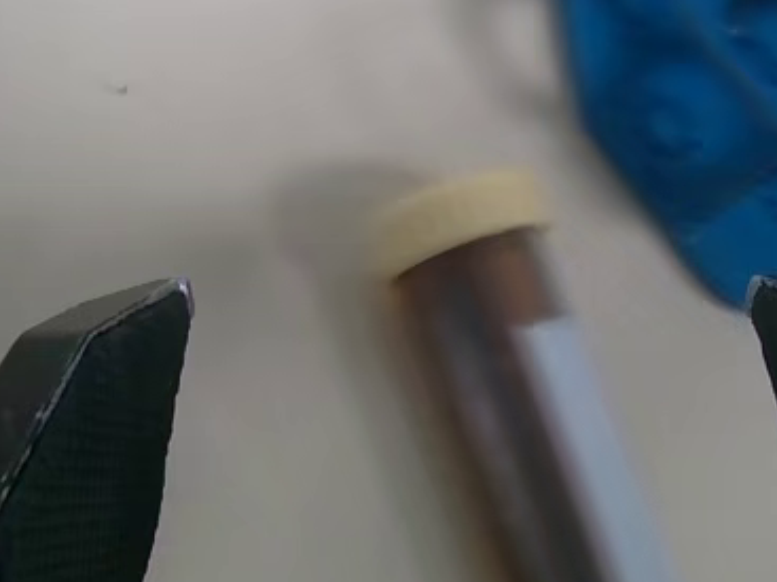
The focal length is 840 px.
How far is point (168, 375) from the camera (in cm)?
9.3
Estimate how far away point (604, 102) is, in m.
0.199
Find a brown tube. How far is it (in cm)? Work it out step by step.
Position in the image: (490, 329)
Endpoints: (478, 497), (619, 446)
Apparent span = √((619 - 478)² + (497 - 446)²) = 150 px
Actual span ≈ 2.8 cm
Distance = focal length · actual span / apparent span = 840 · 2.8 / 150 = 15.7 cm
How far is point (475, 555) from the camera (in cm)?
16.0
